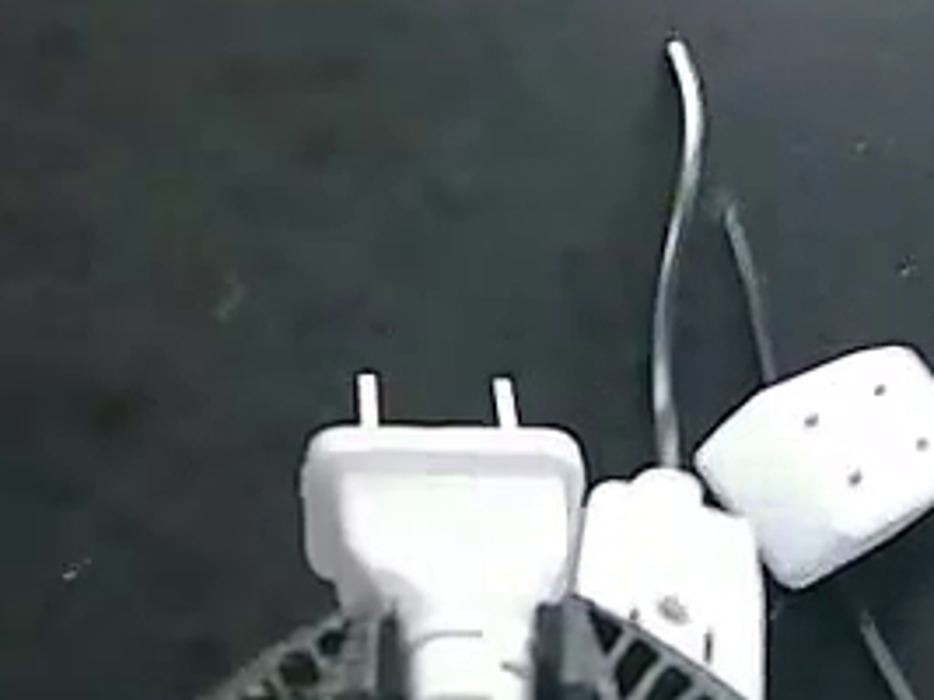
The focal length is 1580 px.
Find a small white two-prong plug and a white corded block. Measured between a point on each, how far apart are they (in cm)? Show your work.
Small white two-prong plug: pixel (442, 526), depth ~ 13.2 cm
White corded block: pixel (848, 449), depth ~ 25.6 cm
Offset in the image plane ~ 5.5 cm
Depth offset = 25.6 - 13.2 = 12.4 cm
Distance = sqrt(offset in the image plane**2 + depth offset**2) = sqrt(5.5**2 + 12.4**2) = 13.6 cm
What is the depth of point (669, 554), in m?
0.24
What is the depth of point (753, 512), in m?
0.26
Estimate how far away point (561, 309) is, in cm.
28.1
